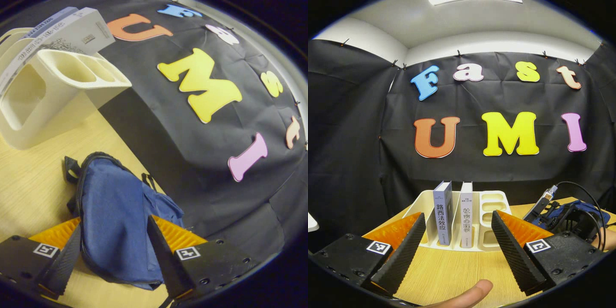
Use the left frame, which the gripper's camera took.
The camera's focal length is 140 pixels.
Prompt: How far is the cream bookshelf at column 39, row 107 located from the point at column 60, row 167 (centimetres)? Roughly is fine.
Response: 13 centimetres

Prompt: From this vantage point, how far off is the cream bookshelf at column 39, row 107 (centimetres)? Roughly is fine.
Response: 11 centimetres

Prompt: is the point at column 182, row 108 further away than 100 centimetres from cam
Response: No

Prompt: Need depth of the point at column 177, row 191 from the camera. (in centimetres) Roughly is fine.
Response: 73 centimetres

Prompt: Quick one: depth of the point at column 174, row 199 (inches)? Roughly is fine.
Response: 29 inches

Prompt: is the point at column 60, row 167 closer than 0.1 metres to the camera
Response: No

